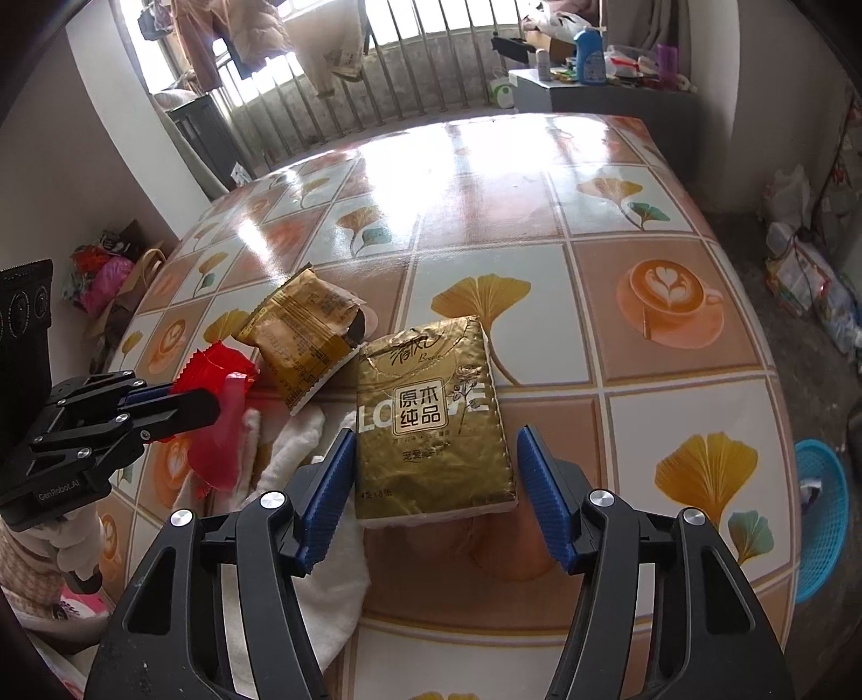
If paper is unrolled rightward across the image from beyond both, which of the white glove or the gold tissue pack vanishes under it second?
the gold tissue pack
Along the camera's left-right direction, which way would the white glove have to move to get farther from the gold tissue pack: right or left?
left
